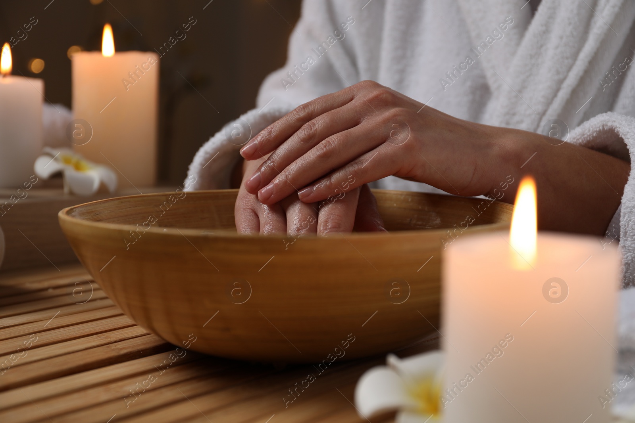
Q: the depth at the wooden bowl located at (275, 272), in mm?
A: The wooden bowl located at (275, 272) sits about 458 millimeters away.
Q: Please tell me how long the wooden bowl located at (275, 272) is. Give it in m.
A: About 0.260 meters, I think.
